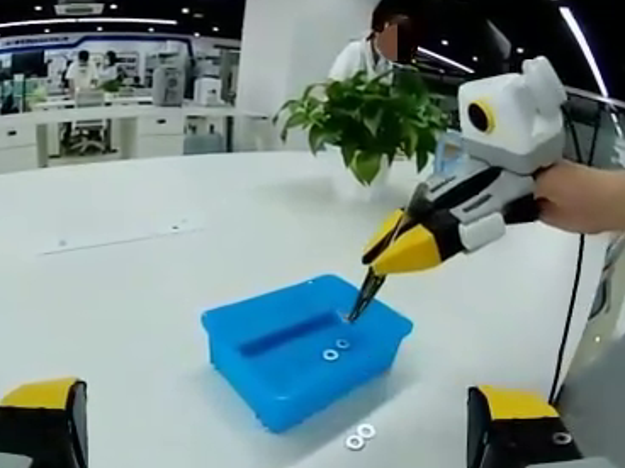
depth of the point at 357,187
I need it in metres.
0.88 metres
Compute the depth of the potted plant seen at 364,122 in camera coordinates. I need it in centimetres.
69 centimetres
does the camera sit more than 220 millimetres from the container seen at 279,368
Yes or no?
yes
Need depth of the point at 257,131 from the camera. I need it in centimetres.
323 centimetres
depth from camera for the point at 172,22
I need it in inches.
180 inches
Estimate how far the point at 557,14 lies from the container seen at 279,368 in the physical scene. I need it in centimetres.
466 centimetres
